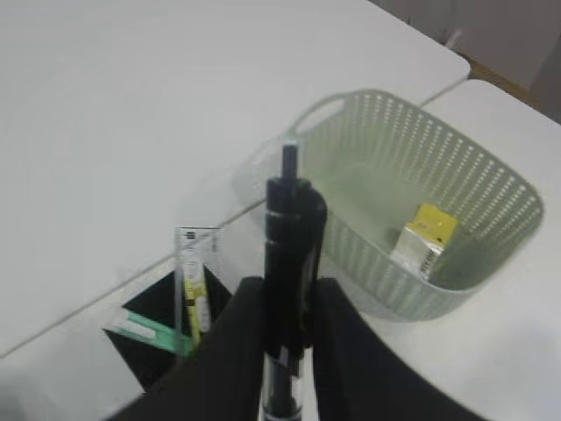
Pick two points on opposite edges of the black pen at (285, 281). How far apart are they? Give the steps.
Actual size ≈ 1.3 cm
Edges: (265, 281), (314, 283)
Size in the image = √((314 − 265)² + (283 − 281)²) = 49 px
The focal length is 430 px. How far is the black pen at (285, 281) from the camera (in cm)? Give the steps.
Distance = focal length × actual size ÷ size in the image = 430 × 1.3 ÷ 49 = 11.4 cm
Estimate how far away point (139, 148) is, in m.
0.51
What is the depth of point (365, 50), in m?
0.64
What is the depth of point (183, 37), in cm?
64.9
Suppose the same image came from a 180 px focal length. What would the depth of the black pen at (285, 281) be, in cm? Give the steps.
Distance = focal length × actual size ÷ size in the image = 180 × 1.3 ÷ 49 = 4.8 cm
